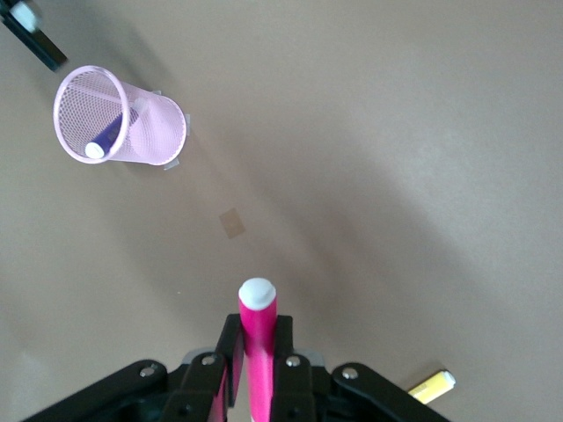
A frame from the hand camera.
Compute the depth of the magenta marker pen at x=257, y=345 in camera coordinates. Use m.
0.146 m.
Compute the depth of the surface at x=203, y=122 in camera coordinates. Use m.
0.384 m.
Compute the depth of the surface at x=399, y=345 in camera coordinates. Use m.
0.340 m.
